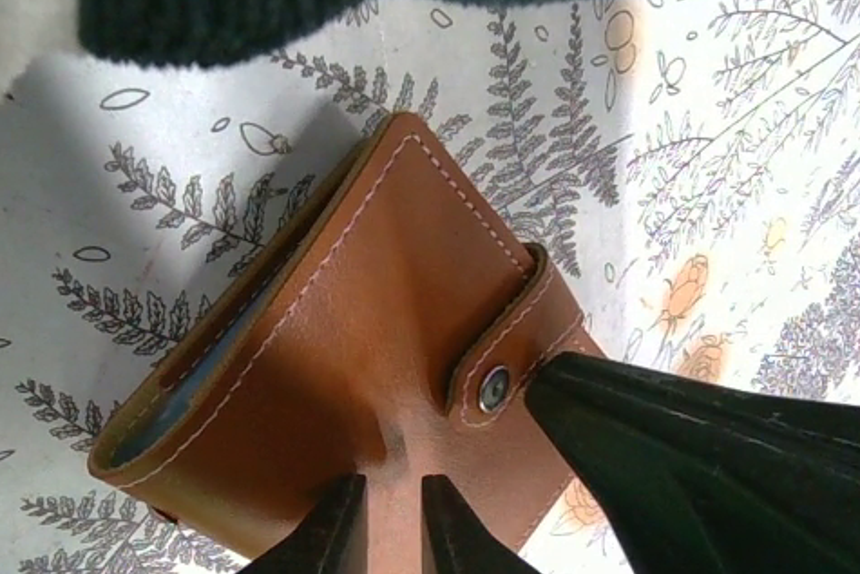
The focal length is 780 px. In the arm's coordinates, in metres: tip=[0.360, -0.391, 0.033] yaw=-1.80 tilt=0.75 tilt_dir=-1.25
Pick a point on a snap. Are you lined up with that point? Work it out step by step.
Snap: pixel (493, 388)
Going straight down, the gripper lands at: (387, 476)
Gap right in the image ≈ 0.024 m
Gap up in the image ≈ 0.013 m
Image right, in the arm's axes = (cos(yaw), sin(yaw)) = (cos(-1.80), sin(-1.80)) = (-0.227, -0.974)
Image up, in the arm's axes = (-sin(yaw), cos(yaw)) = (0.974, -0.227)
Move = gap right × image right + gap up × image up = 0.024 × (-0.227, -0.974) + 0.013 × (0.974, -0.227) = (0.007, -0.026) m
Target = tip + move = (0.360, -0.391) + (0.007, -0.026) = (0.367, -0.417) m
Distance to move = √(0.007² + (-0.026)²) = 0.027 m
Lined up (within 0.02 m)? 0.027 ≥ 0.02, so no
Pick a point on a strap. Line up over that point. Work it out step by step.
Strap: pixel (529, 330)
Going straight down, the gripper lands at: (387, 476)
Gap right in the image ≈ 0.033 m
Gap up in the image ≈ 0.023 m
Image right, in the arm's axes = (cos(yaw), sin(yaw)) = (cos(-1.80), sin(-1.80)) = (-0.227, -0.974)
Image up, in the arm's axes = (-sin(yaw), cos(yaw)) = (0.974, -0.227)
Move = gap right × image right + gap up × image up = 0.033 × (-0.227, -0.974) + 0.023 × (0.974, -0.227) = (0.015, -0.037) m
Target = tip + move = (0.360, -0.391) + (0.015, -0.037) = (0.375, -0.428) m
Distance to move = √(0.015² + (-0.037)²) = 0.040 m
Lined up before moving (within 0.02 m)? 0.040 ≥ 0.02, so no
